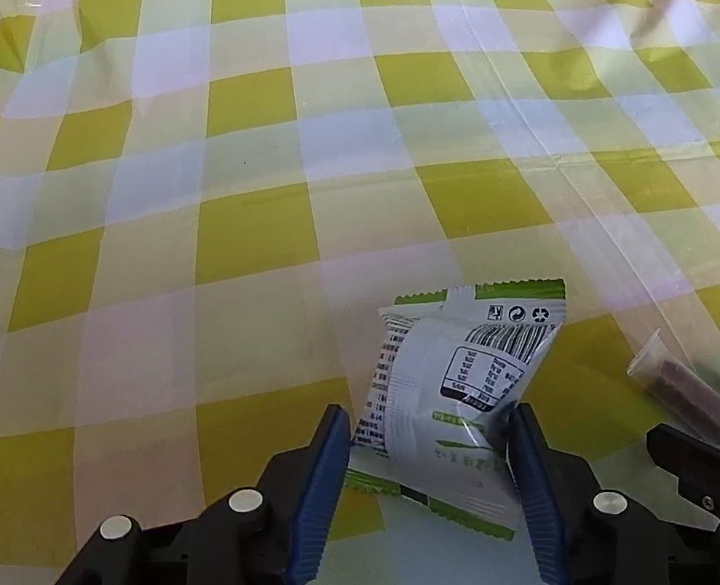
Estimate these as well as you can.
closer one? the surface at <127, 523> / the white snack packets at pixel <465, 398> surface at <127, 523>
What is the distance between the surface at <236, 540> and the white snack packets at pixel <465, 398>, measured point to point? Use mm. Leave out the unit. 64
If I drew a straight line from the surface at <560, 487> to the surface at <565, 212>, how long would it be? Use mm. Leave out the unit. 164
please estimate depth for the surface at <236, 540>
Use mm. Leave out the unit. 69
